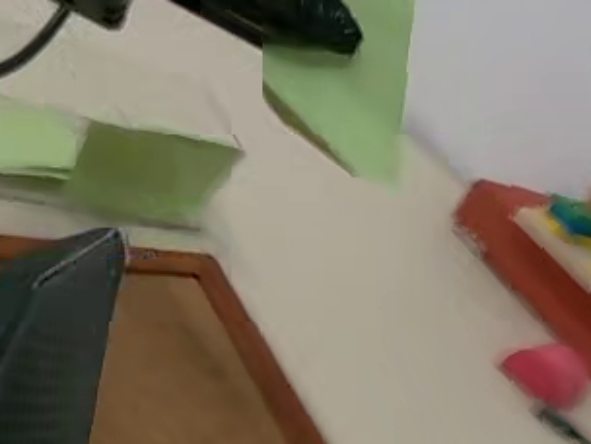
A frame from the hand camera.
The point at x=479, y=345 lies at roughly 522 millimeters from the camera.
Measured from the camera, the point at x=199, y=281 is 390 millimeters away.
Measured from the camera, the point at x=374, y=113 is 239 millimeters away.
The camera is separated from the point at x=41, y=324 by 75 millimeters.
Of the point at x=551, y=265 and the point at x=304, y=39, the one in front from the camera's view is the point at x=304, y=39.
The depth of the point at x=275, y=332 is 405 millimeters.
